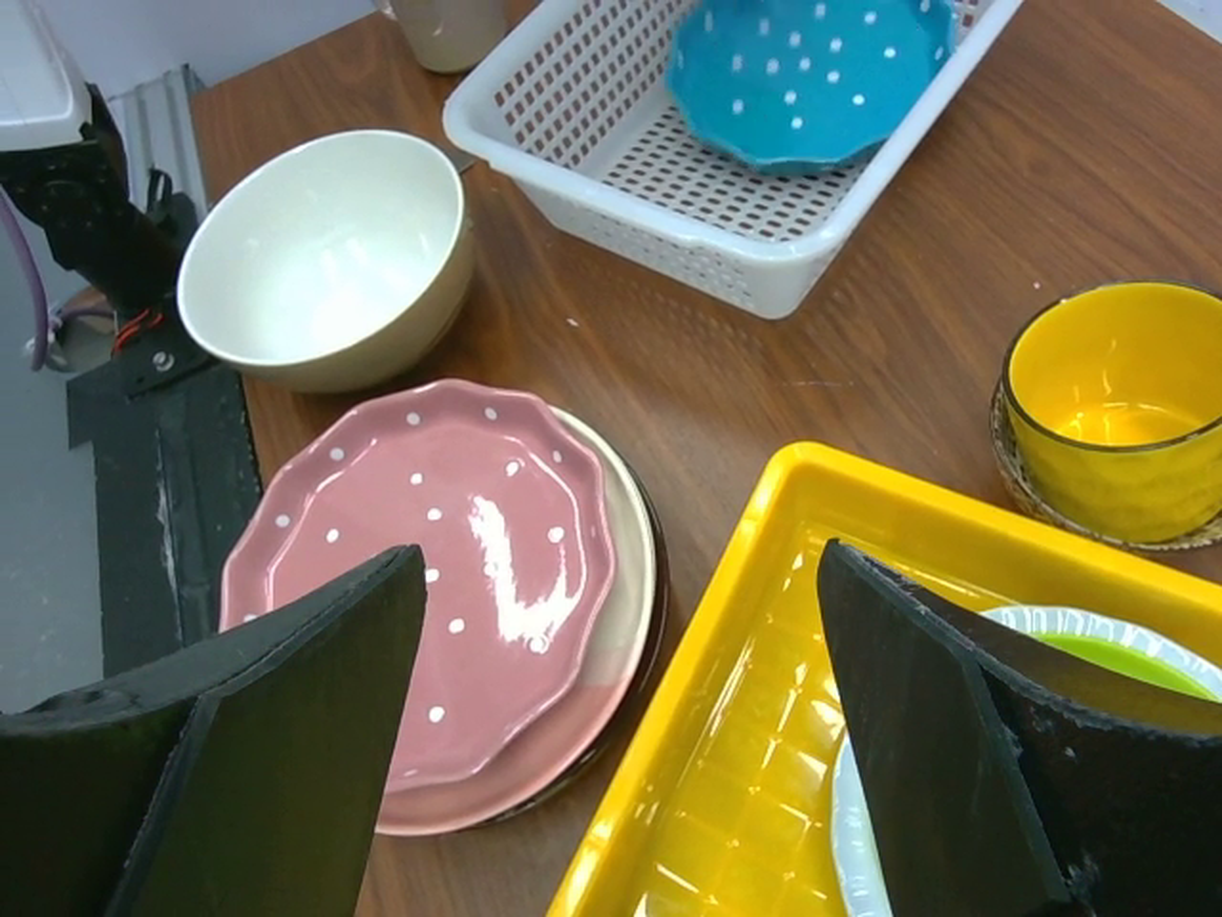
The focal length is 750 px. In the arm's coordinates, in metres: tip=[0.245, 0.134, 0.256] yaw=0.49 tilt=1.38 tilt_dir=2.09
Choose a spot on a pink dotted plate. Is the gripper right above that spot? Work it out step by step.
Pink dotted plate: at (461, 469)
Going straight down, the gripper lands at: (716, 746)
Error right in the image ≈ -0.112 m
Error up in the image ≈ 0.122 m
Image right, in the arm's axes = (cos(yaw), sin(yaw)) = (cos(0.49), sin(0.49)) = (0.882, 0.471)
Image up, in the arm's axes = (-sin(yaw), cos(yaw)) = (-0.471, 0.882)
Move = error right × image right + error up × image up = -0.112 × (0.882, 0.471) + 0.122 × (-0.471, 0.882) = (-0.156, 0.055) m
New position = tip + move = (0.245, 0.134) + (-0.156, 0.055) = (0.089, 0.189) m
Distance to move = √((-0.156)² + 0.055²) = 0.165 m
Lined up (within 0.02 m)? 0.165 ≥ 0.02, so no
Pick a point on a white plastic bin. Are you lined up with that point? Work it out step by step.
White plastic bin: at (566, 109)
Going straight down, the gripper lands at: (716, 746)
Error right in the image ≈ -0.073 m
Error up in the image ≈ 0.404 m
Image right, in the arm's axes = (cos(yaw), sin(yaw)) = (cos(0.49), sin(0.49)) = (0.882, 0.471)
Image up, in the arm's axes = (-sin(yaw), cos(yaw)) = (-0.471, 0.882)
Move = error right × image right + error up × image up = -0.073 × (0.882, 0.471) + 0.404 × (-0.471, 0.882) = (-0.255, 0.322) m
New position = tip + move = (0.245, 0.134) + (-0.255, 0.322) = (-0.010, 0.456) m
Distance to move = √((-0.255)² + 0.322²) = 0.411 m
Lined up (within 0.02 m)? 0.411 ≥ 0.02, so no
